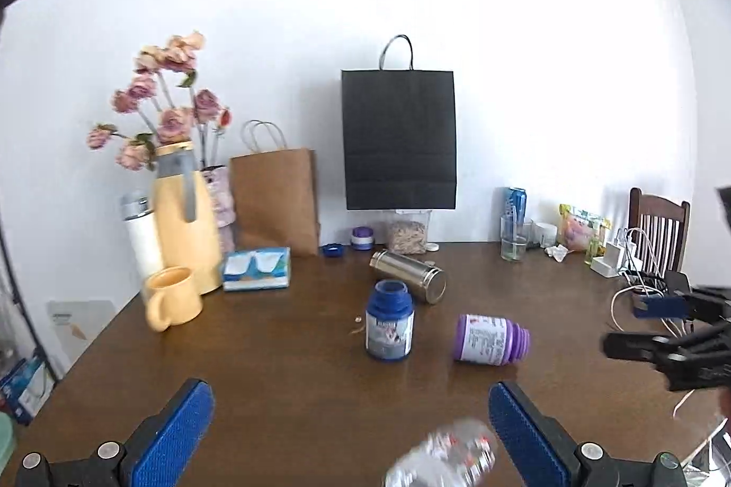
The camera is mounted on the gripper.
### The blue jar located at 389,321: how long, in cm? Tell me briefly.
Looks like 10.9 cm.

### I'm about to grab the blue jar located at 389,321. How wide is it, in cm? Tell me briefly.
Probably around 6.4 cm.

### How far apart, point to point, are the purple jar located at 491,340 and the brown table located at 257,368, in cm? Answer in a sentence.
I'd say 30.8 cm.

